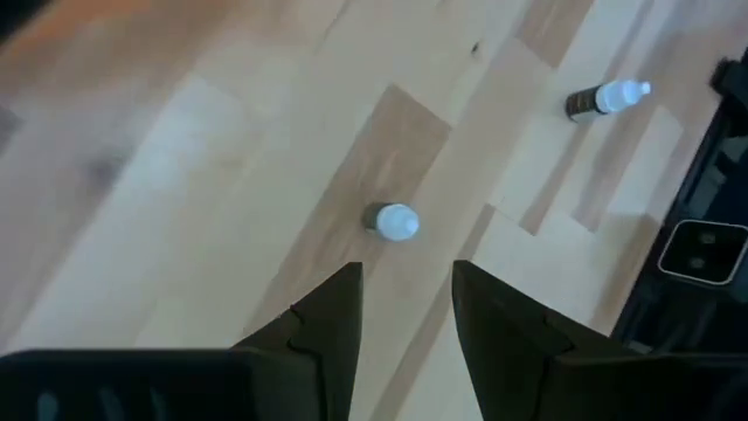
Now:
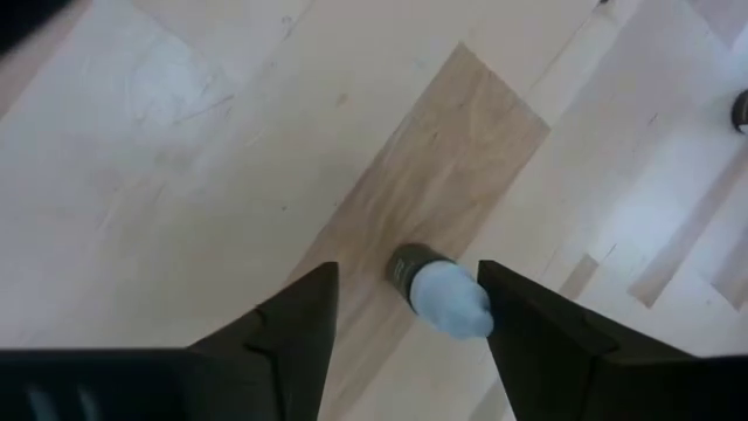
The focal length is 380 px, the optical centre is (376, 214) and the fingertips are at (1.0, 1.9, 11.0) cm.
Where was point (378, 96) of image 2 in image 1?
[344, 118]
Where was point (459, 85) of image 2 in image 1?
[393, 107]
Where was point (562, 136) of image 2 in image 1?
[462, 132]
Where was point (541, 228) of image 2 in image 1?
[455, 189]
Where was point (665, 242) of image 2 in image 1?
[538, 191]
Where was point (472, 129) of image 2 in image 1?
[404, 132]
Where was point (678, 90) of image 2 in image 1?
[529, 98]
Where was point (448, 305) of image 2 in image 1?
[398, 224]
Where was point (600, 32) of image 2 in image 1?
[476, 69]
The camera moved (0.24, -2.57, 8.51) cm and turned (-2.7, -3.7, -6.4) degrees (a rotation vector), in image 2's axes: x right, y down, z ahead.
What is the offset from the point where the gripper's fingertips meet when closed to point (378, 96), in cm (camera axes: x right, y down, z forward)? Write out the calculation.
In image 1: (344, 118)
Lens distortion: small
Without the rotation = (344, 118) rotated by (2.7, 3.7, 6.4) degrees = (380, 97)
Parallax in x = 380 - 378 = 2 px, too small to triangulate
Depth by eye ≈ 12.4 cm
Right of the camera = (x - centre x) · depth / focal length = (378 - 376) · 12.4 / 380 = 0.1 cm
Down from the camera = (y - centre y) · depth / focal length = (96 - 214) · 12.4 / 380 = -3.9 cm
From the fingertips = (right, down, depth) - fingertips = (0.1, -3.9, 12.4) - (1.0, 1.9, 11.0) = (-0.9, -5.8, 1.4) cm
Between the fingers? no
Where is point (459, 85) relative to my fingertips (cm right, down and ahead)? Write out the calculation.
In image 1: (393, 107)
Lens distortion: small
Without the rotation = (393, 107) rotated by (2.7, 3.7, 6.4) degrees = (431, 91)
Parallax in x = 431 - 459 = -28 px
Pixels from centre = 431 - 376 = 55 px
Depth = (focal length · move right - pixels from centre · move ahead) / parallax = (380 · 0.24 - 55 · 8.51) / (-28) = (91.2 - 468.05) / (-28) = -376.85 / (-28) = 13.5 cm
Right of the camera = (x - centre x) · depth / focal length = (459 - 376) · 13.5 / 380 = 2.9 cm
Down from the camera = (y - centre y) · depth / focal length = (85 - 214) · 13.5 / 380 = -4.6 cm
From the fingertips = (right, down, depth) - fingertips = (2.9, -4.6, 13.5) - (1.0, 1.9, 11.0) = (1.9, -6.5, 2.5) cm
Between the fingers? no
